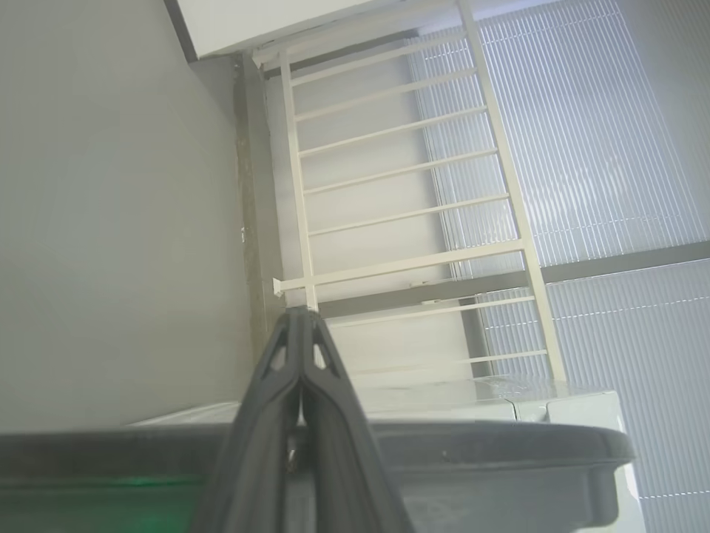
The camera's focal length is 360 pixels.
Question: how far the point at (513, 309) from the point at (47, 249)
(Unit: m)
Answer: 1.208 m

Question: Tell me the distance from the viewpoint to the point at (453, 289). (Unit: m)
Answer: 1.197 m

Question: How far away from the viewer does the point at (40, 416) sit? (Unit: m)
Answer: 0.456 m

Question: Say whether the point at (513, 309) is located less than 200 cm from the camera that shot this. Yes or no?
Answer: yes

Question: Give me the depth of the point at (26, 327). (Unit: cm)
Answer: 46.3 cm

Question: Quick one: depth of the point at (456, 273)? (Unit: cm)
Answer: 120.1 cm

